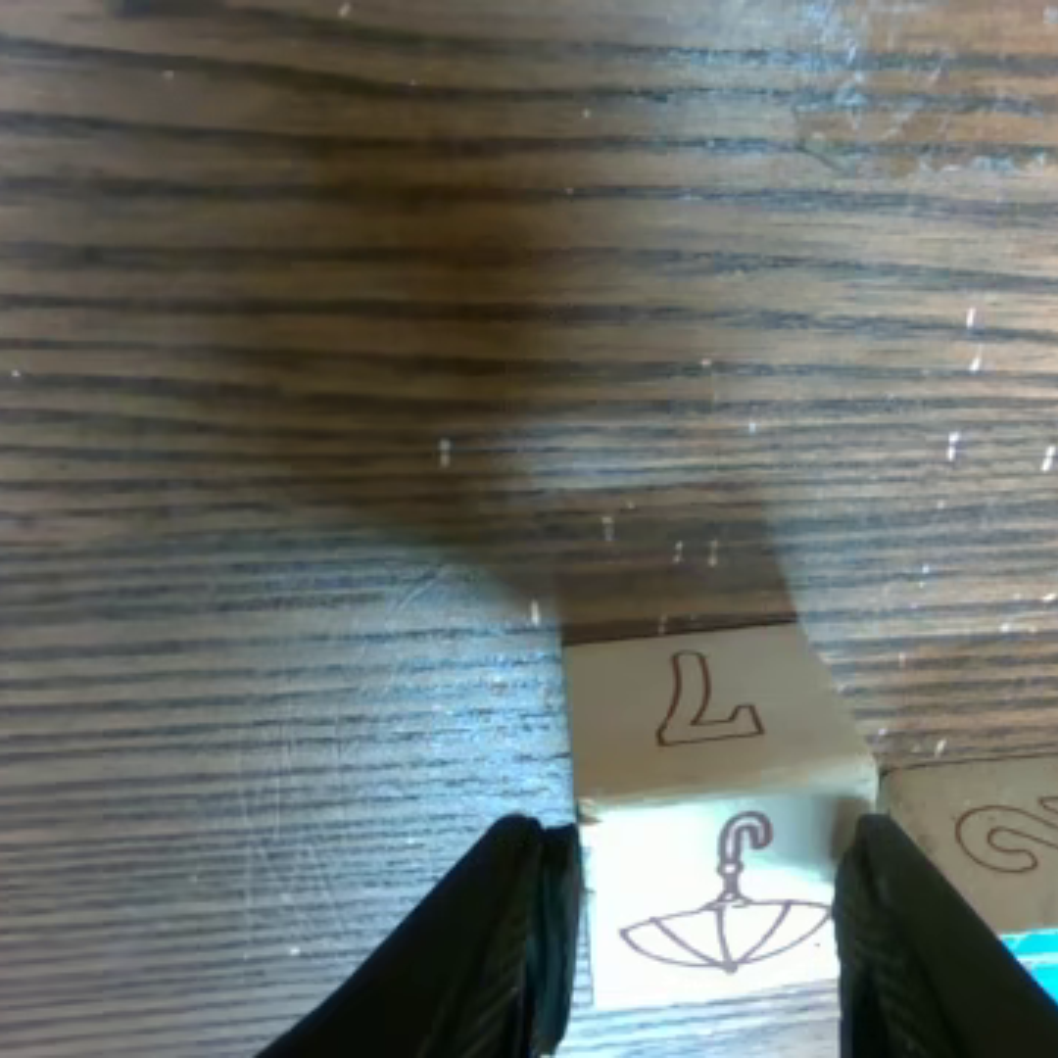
[request] is the tan cube at (x=721, y=753) thinner than 0.04 m across
[reply] Yes.
[request] The tan cube at (x=721, y=753): how long? Answer in m.
[reply] 0.039 m.
[request] closest to cam between the tan cube at (x=721, y=753) and the blue-faced cube at (x=1015, y=824)?
[reply] The tan cube.
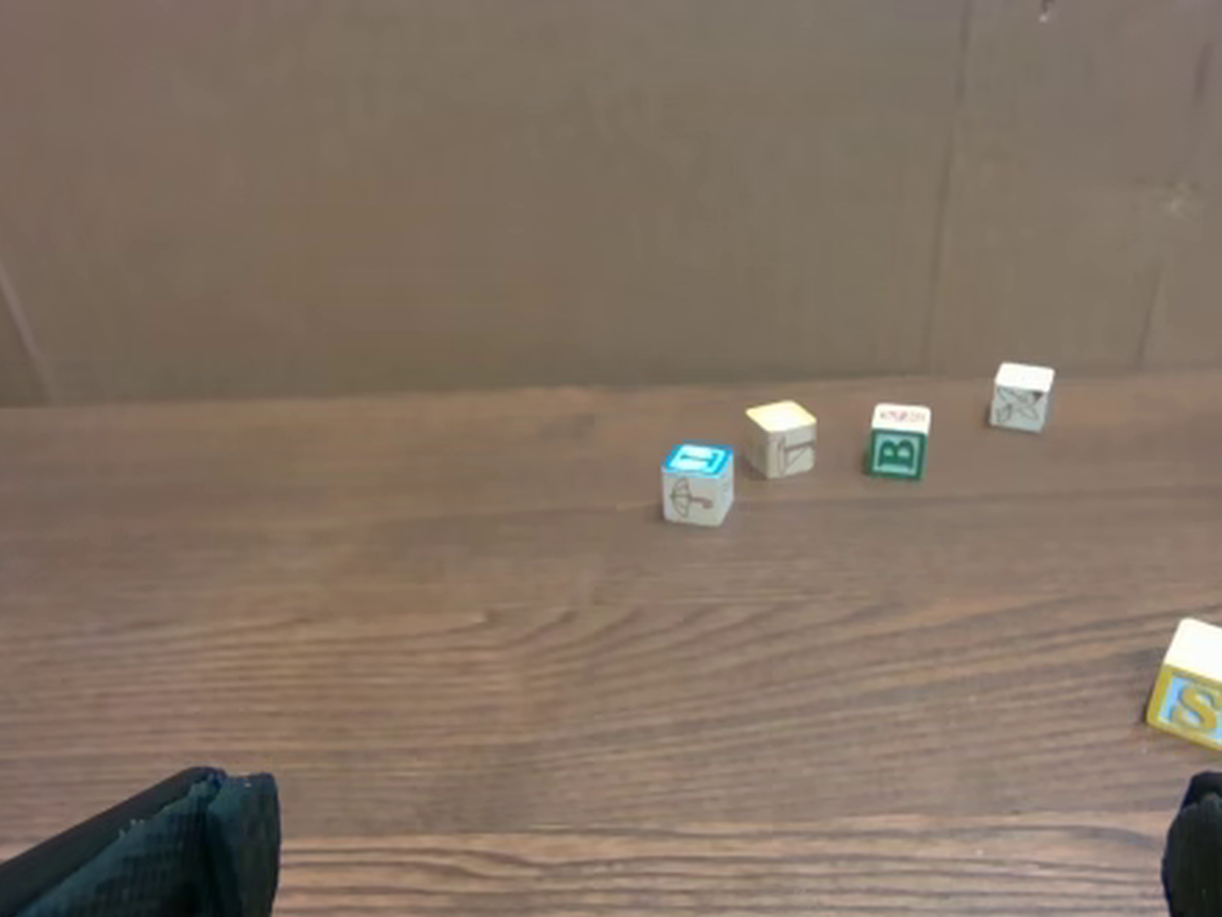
[request] is the blue-edged cube at (x=698, y=468) thinner than 0.074 m across
[reply] Yes.
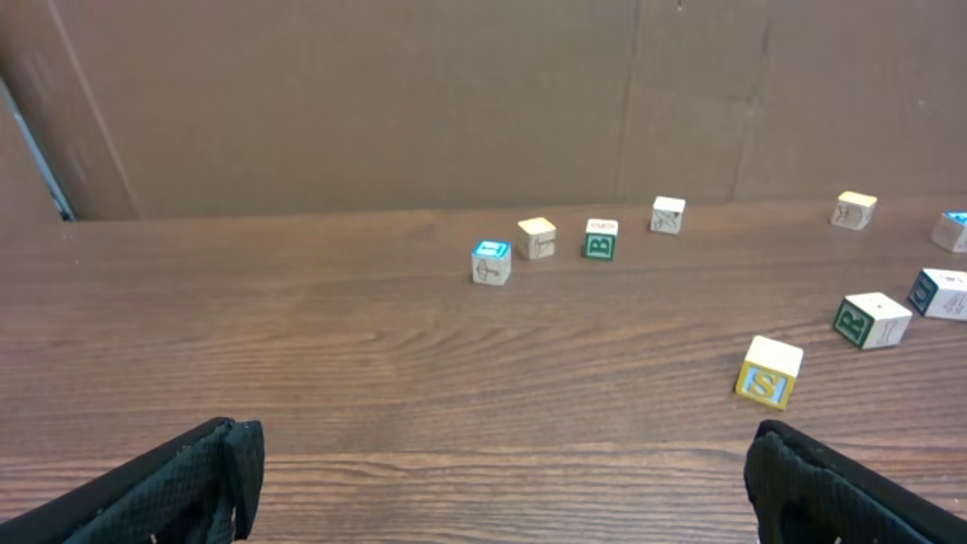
[request] is the pale cube at (x=491, y=251) thinner than 0.07 m across
[reply] Yes.
